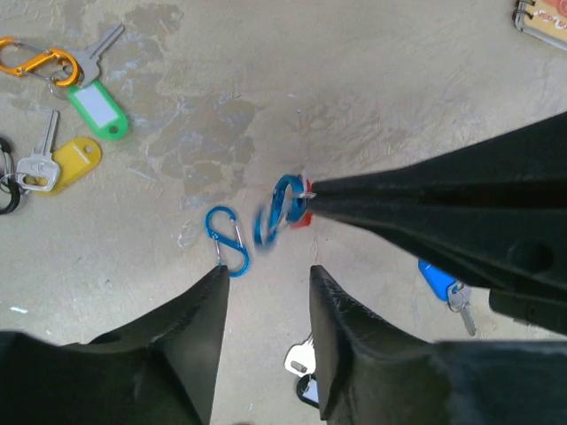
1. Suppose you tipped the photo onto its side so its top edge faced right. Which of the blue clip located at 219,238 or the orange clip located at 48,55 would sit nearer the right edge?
the orange clip
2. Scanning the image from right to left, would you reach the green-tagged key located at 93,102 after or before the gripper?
after
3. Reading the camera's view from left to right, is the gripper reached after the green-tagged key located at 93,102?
yes
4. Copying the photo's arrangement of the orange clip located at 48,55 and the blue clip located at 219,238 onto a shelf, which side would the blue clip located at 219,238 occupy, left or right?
right
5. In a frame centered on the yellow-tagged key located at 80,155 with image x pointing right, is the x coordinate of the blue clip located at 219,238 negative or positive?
positive
